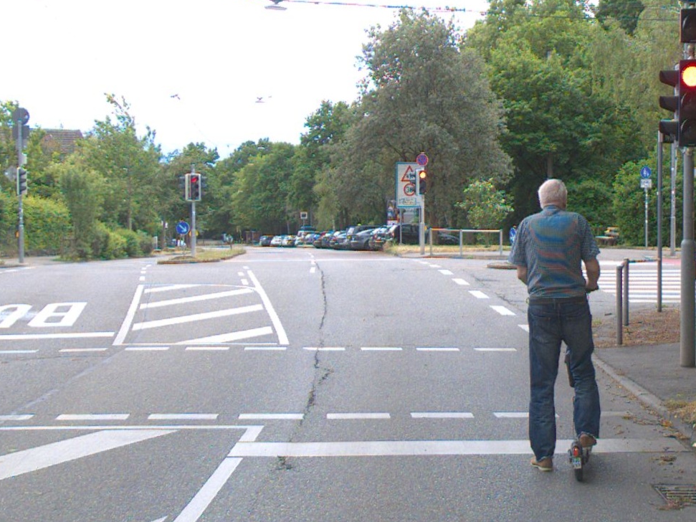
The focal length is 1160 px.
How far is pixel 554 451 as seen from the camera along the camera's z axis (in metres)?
7.36

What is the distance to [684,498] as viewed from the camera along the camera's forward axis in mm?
6696

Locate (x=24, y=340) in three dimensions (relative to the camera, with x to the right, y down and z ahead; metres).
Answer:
(-4.16, 0.97, 15.61)

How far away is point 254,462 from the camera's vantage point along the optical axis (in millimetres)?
7656

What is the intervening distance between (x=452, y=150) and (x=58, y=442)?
42.8 meters

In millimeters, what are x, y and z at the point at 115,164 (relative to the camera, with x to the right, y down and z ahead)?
(-12175, -4851, 62749)

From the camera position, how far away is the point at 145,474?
7447 millimetres

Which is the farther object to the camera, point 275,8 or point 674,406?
point 275,8

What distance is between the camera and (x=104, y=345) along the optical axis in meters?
14.8

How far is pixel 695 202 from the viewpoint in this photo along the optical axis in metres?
42.3

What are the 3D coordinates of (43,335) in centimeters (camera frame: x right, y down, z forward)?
(-410, 95, 1631)

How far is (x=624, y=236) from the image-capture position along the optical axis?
158ft

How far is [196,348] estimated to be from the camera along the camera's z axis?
1430cm

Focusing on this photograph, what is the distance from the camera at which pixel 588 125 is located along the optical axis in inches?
2382

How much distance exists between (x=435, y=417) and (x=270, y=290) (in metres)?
14.3

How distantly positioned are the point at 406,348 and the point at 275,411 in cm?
470

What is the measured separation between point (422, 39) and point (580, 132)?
12589 mm

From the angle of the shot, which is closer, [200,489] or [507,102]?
[200,489]

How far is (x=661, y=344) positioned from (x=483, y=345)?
2.24 metres

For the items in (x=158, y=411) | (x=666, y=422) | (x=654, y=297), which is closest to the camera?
(x=666, y=422)

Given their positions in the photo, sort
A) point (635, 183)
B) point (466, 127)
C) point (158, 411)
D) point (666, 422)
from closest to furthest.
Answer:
point (666, 422) → point (158, 411) → point (635, 183) → point (466, 127)

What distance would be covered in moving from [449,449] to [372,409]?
1.80 metres

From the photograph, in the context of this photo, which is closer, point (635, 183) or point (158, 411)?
point (158, 411)
